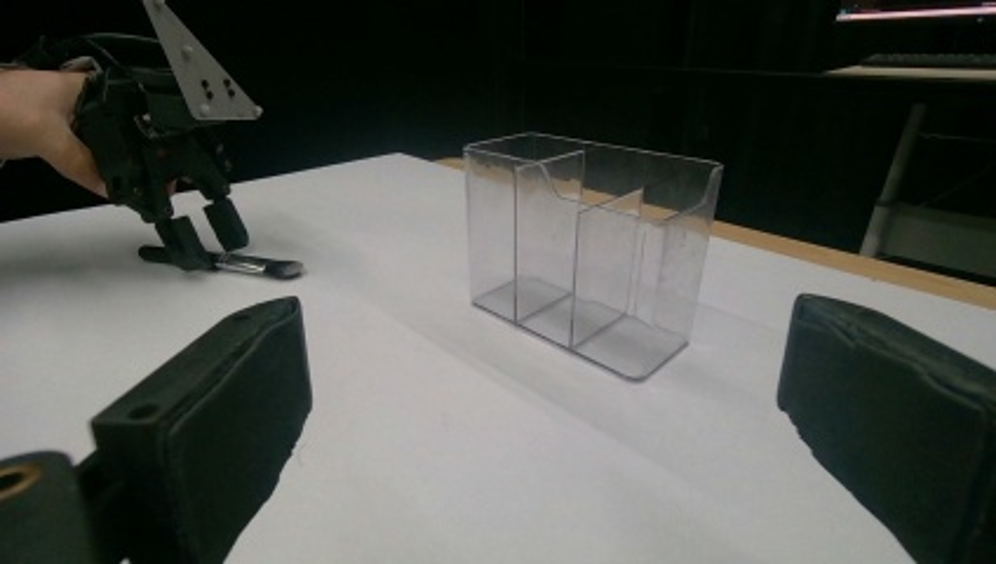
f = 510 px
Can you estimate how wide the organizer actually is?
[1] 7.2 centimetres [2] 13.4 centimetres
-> 2
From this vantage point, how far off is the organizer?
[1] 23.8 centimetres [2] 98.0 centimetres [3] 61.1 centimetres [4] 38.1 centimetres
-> 1
